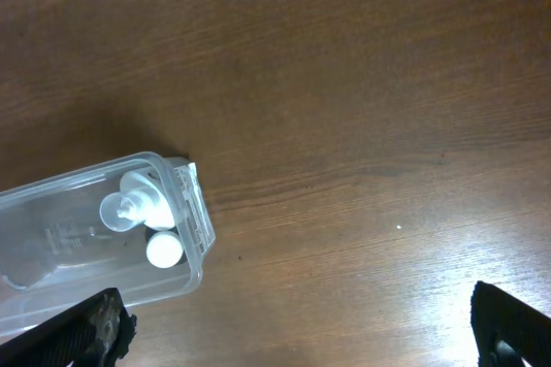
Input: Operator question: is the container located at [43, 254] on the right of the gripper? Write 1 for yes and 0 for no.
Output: 0
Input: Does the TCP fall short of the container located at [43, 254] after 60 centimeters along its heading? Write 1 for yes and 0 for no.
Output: 0
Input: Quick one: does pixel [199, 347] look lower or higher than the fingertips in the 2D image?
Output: lower
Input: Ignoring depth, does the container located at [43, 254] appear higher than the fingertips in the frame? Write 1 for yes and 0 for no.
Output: 1
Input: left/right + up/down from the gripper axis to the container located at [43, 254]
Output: left by 30.6 centimeters, then down by 18.3 centimeters
